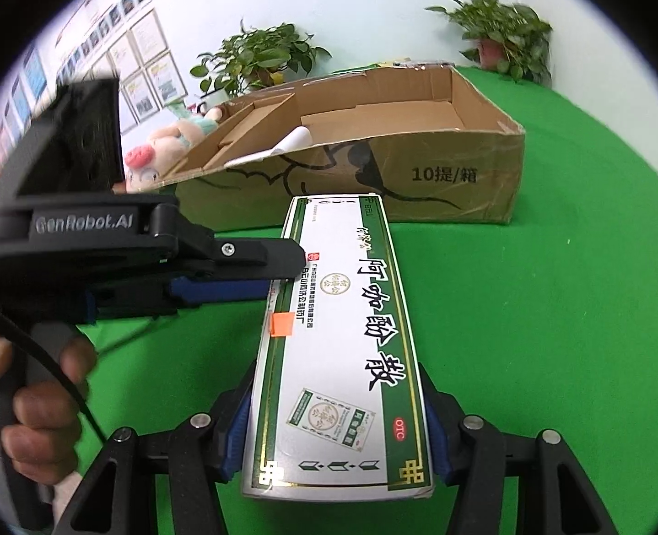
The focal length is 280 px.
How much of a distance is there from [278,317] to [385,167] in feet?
0.423

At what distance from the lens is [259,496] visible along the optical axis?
0.062 meters

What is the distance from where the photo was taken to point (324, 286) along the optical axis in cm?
12.5

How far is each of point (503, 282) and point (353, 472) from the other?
0.150m

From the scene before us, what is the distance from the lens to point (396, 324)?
109 millimetres

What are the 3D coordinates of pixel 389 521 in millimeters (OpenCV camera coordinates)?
(27, 114, 86)

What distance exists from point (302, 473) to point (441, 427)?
45 mm

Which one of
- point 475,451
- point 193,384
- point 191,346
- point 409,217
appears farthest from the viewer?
point 409,217

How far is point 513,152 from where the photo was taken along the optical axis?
149 millimetres

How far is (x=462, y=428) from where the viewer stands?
6.6 cm

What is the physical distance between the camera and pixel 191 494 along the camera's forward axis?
0.042 metres

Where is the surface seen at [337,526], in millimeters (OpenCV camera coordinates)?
(3, 119, 89)

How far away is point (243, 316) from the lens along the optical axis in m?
0.190

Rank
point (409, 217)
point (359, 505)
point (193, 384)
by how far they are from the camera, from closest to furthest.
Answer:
point (359, 505), point (193, 384), point (409, 217)

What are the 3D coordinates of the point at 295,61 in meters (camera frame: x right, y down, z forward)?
(-0.147, -0.878, 0.953)

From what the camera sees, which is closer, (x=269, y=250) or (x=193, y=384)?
(x=269, y=250)

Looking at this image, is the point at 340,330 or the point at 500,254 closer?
the point at 340,330

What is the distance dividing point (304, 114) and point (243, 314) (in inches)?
17.67

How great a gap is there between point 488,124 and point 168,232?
11.19 inches

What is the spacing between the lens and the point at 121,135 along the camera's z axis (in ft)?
4.876

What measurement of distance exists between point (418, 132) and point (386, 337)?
0.429 ft

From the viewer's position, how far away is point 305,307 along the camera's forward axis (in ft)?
0.380

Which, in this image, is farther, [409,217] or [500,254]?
[409,217]
